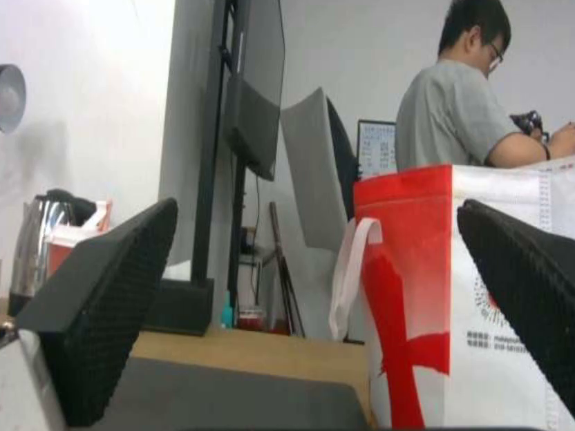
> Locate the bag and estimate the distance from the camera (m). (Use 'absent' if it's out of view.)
(440, 293), 0.34 m
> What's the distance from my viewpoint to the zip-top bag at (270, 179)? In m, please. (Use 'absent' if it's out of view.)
absent
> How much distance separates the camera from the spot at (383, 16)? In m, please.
approx. 3.12 m
